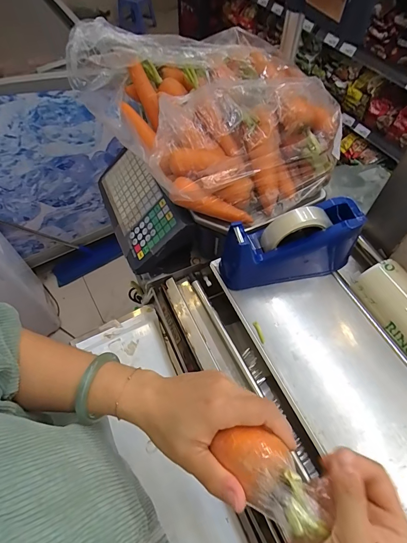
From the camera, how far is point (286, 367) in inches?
17.71

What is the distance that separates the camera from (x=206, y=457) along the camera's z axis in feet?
0.806

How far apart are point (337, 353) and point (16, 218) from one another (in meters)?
1.360

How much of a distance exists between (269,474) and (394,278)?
16.23 inches

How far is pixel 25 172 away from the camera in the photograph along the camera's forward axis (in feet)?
4.034

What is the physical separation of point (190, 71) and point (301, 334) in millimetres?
474

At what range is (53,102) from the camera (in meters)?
1.092

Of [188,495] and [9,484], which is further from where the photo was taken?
[188,495]

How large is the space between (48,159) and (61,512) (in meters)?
1.286

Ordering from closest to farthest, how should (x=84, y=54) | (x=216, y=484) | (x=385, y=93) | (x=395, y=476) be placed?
(x=216, y=484), (x=395, y=476), (x=84, y=54), (x=385, y=93)

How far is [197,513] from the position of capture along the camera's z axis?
1.292 ft

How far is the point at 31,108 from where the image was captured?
1.074 meters

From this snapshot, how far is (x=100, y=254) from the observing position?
1.655 metres

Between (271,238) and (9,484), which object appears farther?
(271,238)

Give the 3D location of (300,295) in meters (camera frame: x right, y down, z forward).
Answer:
(0.152, 0.038, 0.505)

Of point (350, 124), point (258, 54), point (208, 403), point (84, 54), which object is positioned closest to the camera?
point (208, 403)

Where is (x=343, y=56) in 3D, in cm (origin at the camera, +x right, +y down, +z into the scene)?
(66.3, -101.9, 152.3)

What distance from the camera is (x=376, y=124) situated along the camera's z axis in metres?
1.499

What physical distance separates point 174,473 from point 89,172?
1231 mm

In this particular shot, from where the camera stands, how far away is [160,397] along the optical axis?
28.2cm

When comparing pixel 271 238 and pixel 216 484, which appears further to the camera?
pixel 271 238

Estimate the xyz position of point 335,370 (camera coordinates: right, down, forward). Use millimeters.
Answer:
(184, 137, 446)

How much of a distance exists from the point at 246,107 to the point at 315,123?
11.5 centimetres
